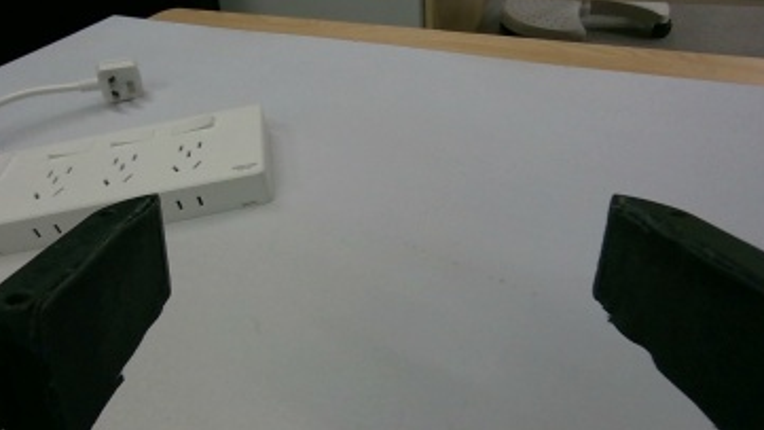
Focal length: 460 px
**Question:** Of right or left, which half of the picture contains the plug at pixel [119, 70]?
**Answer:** Left

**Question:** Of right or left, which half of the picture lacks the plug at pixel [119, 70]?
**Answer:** Right

